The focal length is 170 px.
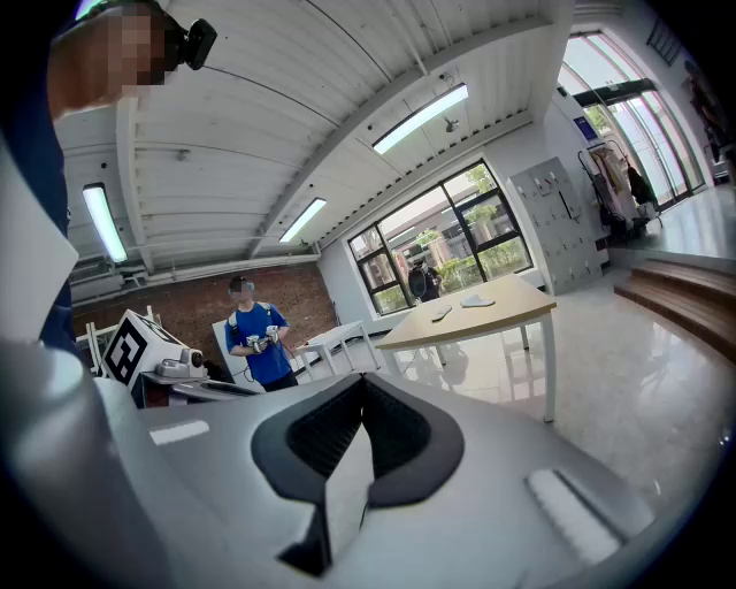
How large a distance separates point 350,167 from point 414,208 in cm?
167.8

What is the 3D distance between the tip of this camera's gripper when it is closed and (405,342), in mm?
887

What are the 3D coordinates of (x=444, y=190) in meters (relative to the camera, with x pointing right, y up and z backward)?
(1.466, 1.843, -2.853)

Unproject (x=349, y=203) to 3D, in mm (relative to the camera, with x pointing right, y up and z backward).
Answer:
(-340, 1630, -3113)

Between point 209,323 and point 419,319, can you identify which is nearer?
point 419,319

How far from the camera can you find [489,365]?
132.9cm

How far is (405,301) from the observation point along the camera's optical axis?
12.610 ft

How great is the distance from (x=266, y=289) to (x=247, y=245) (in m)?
0.968

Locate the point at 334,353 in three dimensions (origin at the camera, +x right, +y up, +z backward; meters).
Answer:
(-0.772, -1.554, -3.892)

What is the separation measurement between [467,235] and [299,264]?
3.804 metres

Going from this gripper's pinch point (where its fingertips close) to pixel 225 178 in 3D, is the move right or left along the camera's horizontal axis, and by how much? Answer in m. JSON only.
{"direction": "left", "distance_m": 1.536}

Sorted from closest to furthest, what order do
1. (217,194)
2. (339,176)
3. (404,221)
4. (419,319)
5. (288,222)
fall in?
(419,319) → (217,194) → (339,176) → (288,222) → (404,221)

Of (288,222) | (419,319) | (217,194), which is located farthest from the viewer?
(288,222)

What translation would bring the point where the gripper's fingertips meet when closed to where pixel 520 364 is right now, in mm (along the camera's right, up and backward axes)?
(1305, -592, -999)

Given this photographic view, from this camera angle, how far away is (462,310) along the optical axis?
102.3 centimetres

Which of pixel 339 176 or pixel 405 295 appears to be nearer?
pixel 339 176

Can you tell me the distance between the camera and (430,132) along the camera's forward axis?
6.164 ft

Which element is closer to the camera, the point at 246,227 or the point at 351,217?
the point at 246,227

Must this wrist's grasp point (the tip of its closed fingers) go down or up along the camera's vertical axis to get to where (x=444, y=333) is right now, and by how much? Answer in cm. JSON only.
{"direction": "down", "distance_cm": 17.0}

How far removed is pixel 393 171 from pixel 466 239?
179.0 cm

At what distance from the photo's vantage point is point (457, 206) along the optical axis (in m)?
2.822

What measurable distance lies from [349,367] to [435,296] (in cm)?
191.2

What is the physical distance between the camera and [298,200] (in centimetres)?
241.3

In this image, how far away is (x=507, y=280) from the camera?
3.802 feet

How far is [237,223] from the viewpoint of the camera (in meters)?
2.198

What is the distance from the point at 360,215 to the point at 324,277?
196.2cm

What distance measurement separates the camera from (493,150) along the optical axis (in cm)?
199.9
